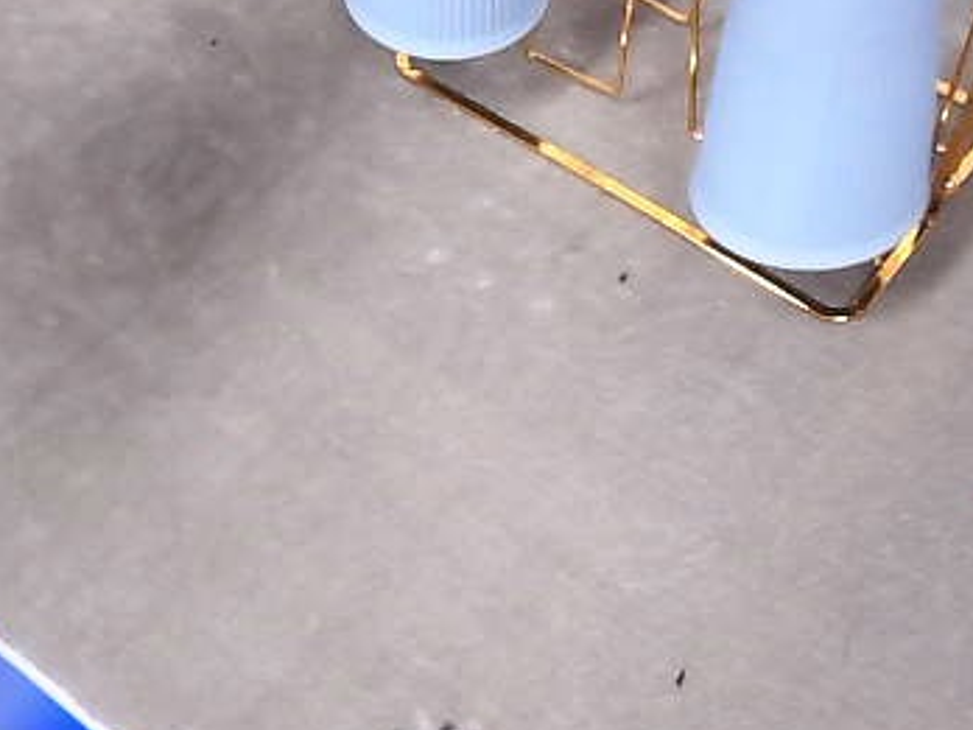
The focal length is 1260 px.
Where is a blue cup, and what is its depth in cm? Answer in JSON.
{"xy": [812, 180], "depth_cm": 41.1}
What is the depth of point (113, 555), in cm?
44.8
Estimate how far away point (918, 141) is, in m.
0.412
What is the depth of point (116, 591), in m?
0.442
